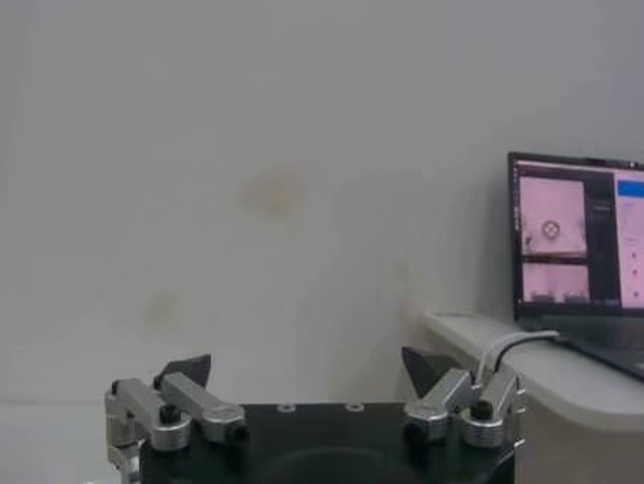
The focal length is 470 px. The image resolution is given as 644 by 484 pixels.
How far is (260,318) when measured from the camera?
703 millimetres

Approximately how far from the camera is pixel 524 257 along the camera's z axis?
71.2cm

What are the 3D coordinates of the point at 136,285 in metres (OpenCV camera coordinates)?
(-0.268, 0.062, 0.663)

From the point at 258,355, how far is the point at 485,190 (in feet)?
1.439

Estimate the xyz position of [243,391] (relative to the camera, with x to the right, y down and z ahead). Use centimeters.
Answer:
(-12.0, 22.6, 70.5)

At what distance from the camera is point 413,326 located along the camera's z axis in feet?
2.490

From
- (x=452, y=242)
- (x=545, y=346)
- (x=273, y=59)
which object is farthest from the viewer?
(x=452, y=242)

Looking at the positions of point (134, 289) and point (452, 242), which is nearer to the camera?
point (134, 289)

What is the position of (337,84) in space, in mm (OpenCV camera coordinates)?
(22, -232, 704)

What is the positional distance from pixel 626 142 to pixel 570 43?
19.1 centimetres

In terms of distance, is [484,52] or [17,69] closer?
[17,69]

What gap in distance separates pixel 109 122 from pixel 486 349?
0.573 meters

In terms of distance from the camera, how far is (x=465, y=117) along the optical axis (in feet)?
2.468

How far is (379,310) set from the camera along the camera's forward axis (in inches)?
29.27

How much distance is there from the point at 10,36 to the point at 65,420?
524 mm

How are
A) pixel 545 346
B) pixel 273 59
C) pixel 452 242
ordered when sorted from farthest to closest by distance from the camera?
pixel 452 242 → pixel 273 59 → pixel 545 346

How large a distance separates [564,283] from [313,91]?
1.526 feet

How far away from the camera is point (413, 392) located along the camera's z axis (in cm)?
76.5

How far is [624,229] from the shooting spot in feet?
2.514

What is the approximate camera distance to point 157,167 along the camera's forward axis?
2.163 feet

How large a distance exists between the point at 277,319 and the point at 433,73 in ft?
1.448

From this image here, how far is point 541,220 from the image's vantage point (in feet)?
2.402

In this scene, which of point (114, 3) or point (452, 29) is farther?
point (452, 29)
